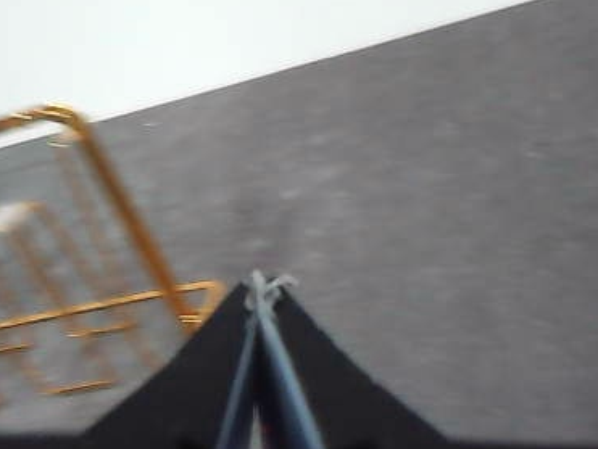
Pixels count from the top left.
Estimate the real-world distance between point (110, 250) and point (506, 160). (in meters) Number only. 0.312
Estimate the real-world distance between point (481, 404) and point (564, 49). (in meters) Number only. 0.378
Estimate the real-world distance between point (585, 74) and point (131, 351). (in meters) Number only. 0.396
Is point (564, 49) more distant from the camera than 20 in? Yep
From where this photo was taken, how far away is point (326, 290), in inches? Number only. 17.8
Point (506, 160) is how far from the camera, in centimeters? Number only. 50.6
